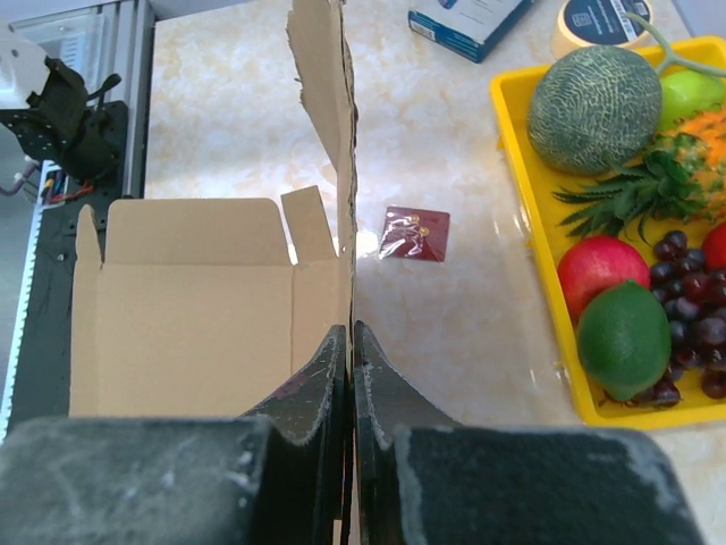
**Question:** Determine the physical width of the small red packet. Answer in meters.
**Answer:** Probably around 0.070 meters.

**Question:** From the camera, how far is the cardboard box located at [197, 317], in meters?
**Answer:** About 0.395 meters from the camera.

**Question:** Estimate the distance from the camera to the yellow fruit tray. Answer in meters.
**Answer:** Depth: 0.482 meters.

